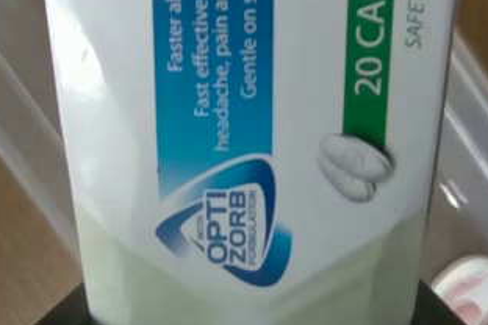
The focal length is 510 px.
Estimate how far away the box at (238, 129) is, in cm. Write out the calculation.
Real span: about 4.7 cm
Edges: (63, 129), (438, 129)
Apparent span = 438 - 63 = 375 px
Depth = focal length * real span / apparent span = 510 * 4.7 / 375 = 6.4 cm
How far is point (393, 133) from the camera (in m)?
0.062
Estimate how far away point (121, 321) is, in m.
0.073
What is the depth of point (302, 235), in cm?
6.6
